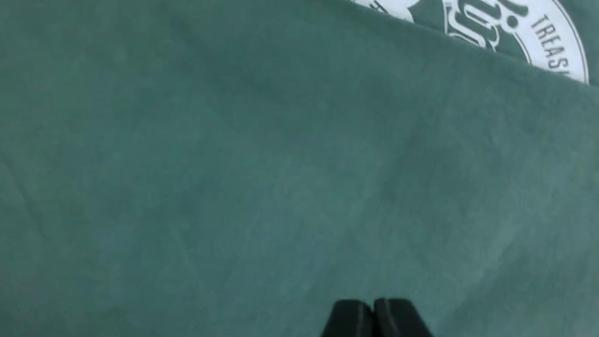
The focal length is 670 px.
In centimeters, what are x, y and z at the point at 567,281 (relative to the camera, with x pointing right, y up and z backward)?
(8.1, -3.4, -19.9)

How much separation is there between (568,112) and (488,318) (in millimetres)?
68

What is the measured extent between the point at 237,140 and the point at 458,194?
7.1 centimetres

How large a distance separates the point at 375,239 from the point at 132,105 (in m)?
0.087

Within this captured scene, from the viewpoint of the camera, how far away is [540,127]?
0.668ft

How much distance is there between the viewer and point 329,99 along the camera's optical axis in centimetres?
21.2

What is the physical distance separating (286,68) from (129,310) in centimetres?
9.0

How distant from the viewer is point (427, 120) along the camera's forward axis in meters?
0.208

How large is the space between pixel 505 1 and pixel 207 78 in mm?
98

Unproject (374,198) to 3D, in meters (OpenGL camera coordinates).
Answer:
(0.023, -0.009, -0.207)

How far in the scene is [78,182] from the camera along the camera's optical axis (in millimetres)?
216

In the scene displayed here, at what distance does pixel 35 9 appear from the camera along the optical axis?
0.224 m

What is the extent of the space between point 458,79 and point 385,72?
23 millimetres

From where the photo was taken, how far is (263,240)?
0.692 ft

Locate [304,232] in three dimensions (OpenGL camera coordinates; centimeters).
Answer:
(0.2, -2.0, -21.0)

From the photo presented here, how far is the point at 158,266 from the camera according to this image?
0.214m

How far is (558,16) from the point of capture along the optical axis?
209mm

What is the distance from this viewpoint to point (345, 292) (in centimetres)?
20.8
